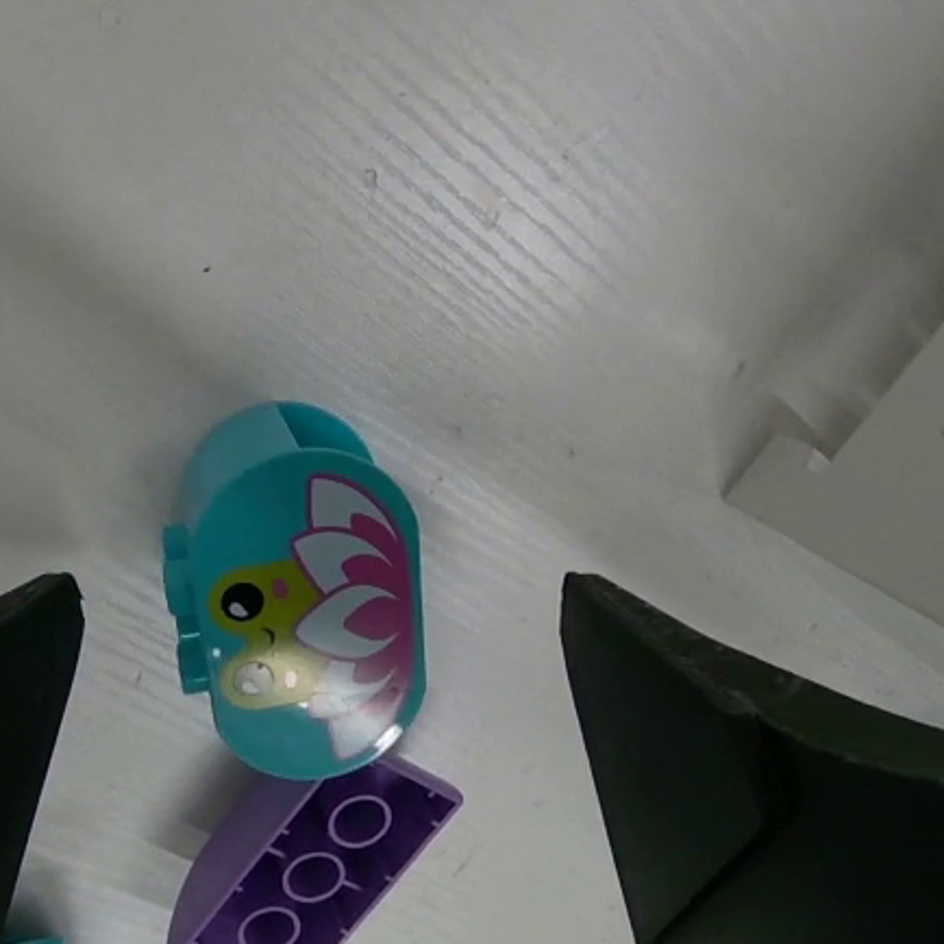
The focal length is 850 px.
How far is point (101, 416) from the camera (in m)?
0.155
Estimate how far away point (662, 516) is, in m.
0.189
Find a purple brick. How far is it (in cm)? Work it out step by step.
Location: (286, 879)
Edges: (235, 812), (361, 919)
Size in the image = √((361 − 235)² + (919 − 812)²) = 165 px
True size ≈ 3.5 cm
Distance from the camera = focal length × true size / size in the image = 850 × 3.5 / 165 = 18.0 cm
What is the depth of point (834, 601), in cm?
20.9
